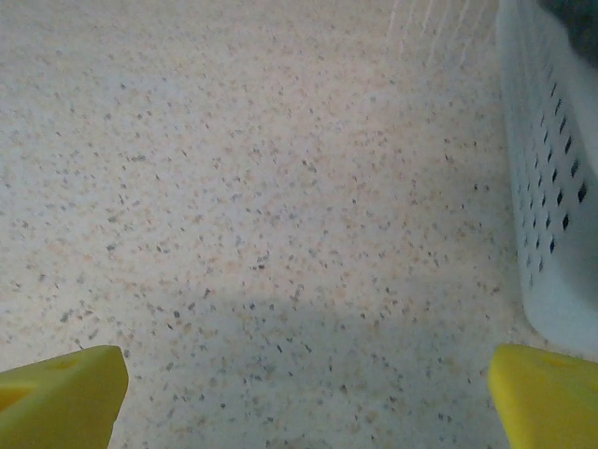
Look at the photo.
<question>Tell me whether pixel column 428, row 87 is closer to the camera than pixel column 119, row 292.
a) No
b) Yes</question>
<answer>a)</answer>
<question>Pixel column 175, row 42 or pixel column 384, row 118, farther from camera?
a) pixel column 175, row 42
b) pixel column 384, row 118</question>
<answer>a)</answer>
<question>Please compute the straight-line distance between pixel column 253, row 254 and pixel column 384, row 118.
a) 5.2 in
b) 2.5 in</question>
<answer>a)</answer>
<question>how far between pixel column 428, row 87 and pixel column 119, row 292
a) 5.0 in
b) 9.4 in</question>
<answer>b)</answer>
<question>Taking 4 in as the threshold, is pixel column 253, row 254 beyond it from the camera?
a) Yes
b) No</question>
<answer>a)</answer>
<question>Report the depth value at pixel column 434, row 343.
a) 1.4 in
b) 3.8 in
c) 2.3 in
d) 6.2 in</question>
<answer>d)</answer>
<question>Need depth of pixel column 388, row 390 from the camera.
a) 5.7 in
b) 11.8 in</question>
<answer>a)</answer>
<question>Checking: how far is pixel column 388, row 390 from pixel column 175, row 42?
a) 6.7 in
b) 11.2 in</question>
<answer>b)</answer>
